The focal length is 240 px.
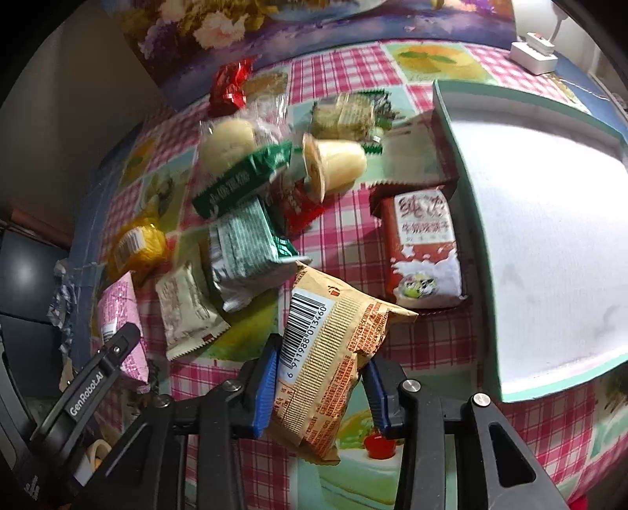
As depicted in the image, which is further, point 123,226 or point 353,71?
point 123,226

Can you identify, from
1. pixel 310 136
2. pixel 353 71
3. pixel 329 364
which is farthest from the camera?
pixel 353 71

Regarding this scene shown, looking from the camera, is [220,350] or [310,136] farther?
[220,350]

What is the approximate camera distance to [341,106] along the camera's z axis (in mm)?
163

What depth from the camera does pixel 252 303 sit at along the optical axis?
16.9 cm

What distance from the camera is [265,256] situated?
0.464ft

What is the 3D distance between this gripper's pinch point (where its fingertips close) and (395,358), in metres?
0.047

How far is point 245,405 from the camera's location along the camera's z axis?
0.070 metres

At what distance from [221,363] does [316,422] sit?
0.359ft

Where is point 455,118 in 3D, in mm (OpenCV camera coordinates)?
(117, -135, 149)

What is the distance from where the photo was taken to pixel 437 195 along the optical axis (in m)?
0.121

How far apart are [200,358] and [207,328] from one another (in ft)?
0.112

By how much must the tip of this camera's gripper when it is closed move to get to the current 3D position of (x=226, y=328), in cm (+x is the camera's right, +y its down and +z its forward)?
(-7.1, 0.4, 4.2)

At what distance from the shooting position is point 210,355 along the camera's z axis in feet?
0.561

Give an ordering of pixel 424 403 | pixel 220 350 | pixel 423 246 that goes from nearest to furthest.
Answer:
pixel 424 403 → pixel 423 246 → pixel 220 350

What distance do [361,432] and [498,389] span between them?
8.6 centimetres

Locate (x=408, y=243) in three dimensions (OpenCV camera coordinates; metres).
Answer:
(0.048, -0.017, 0.120)

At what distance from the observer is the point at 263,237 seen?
14.6 cm

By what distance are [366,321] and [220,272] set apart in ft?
0.338

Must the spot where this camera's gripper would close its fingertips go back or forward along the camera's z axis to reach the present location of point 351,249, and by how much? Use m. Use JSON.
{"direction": "forward", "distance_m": 0.026}

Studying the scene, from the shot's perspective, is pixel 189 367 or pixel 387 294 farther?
pixel 189 367

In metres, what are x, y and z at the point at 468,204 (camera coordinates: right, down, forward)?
(0.094, -0.045, 0.124)

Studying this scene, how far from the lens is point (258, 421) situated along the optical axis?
64 mm

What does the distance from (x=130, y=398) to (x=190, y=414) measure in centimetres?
23.1

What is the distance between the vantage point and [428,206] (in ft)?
0.397

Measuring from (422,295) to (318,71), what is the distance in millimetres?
283

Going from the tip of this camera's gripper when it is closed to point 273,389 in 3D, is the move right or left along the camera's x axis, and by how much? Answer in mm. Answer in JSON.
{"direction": "left", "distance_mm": 19}
